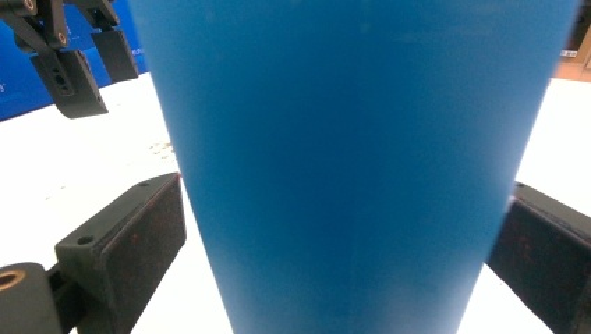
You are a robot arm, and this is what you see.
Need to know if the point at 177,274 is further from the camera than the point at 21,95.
No.

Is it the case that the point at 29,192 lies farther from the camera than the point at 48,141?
No.

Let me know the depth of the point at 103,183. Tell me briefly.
That's 24.3 centimeters.

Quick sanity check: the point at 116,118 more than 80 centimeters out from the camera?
No.

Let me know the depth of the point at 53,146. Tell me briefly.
It's 29.6 centimeters away.

